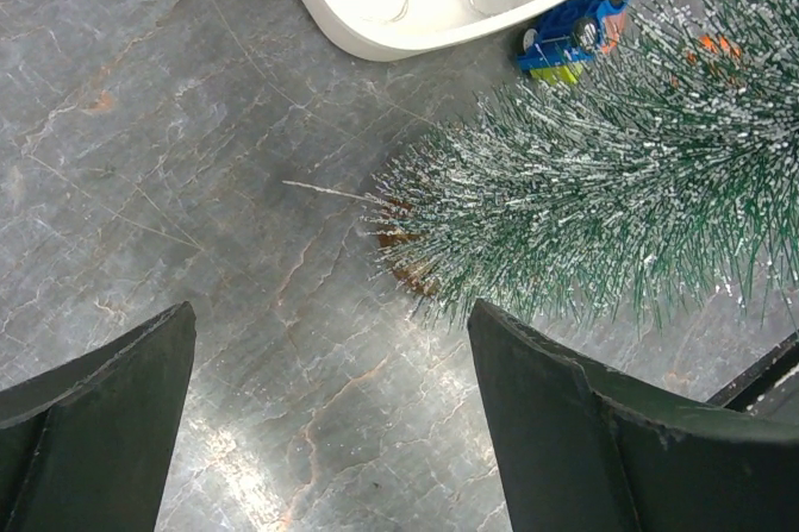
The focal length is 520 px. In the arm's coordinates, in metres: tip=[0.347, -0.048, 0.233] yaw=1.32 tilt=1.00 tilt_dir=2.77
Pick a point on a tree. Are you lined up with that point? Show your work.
Tree: pixel (630, 183)
Going straight down, the gripper lands at: (274, 308)
Offset right in the picture ≈ 0.105 m
Offset up in the picture ≈ 0.044 m
Picture right, in the arm's axes = (cos(yaw), sin(yaw)) = (cos(1.32), sin(1.32)) = (0.248, 0.969)
Picture up, in the arm's axes = (-sin(yaw), cos(yaw)) = (-0.969, 0.248)
Move = offset right · picture right + offset up · picture up = 0.105 · (0.248, 0.969) + 0.044 · (-0.969, 0.248) = (-0.017, 0.113) m
Target = tip + move = (0.347, -0.048) + (-0.017, 0.113) = (0.330, 0.065) m
Distance to move = √((-0.017)² + 0.113²) = 0.114 m
Lined up (within 0.02 m)? 0.114 ≥ 0.02, so no
